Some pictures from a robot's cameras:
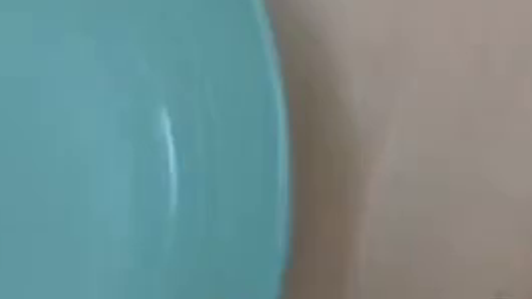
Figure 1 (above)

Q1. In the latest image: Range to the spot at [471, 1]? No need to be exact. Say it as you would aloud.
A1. sixteen centimetres

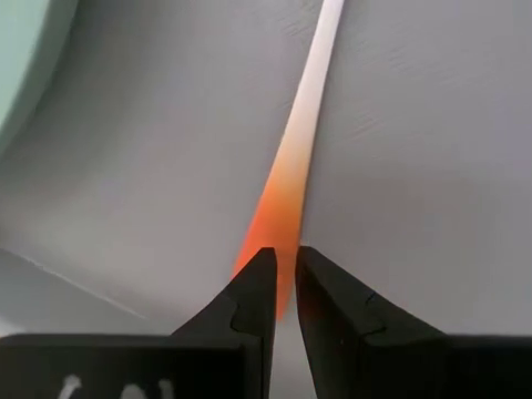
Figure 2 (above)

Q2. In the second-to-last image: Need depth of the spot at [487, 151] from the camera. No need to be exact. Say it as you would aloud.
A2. sixteen centimetres

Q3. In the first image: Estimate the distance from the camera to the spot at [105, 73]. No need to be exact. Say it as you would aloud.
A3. eighteen centimetres

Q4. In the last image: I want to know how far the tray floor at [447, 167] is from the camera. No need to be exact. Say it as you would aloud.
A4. eleven centimetres

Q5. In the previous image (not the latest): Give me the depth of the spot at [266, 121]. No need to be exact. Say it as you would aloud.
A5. sixteen centimetres

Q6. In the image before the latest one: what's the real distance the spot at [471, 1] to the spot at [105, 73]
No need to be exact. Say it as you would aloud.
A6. ten centimetres

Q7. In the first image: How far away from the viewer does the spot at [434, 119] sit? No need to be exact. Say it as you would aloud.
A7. sixteen centimetres

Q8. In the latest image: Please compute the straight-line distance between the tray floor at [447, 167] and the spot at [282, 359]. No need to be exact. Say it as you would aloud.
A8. nine centimetres

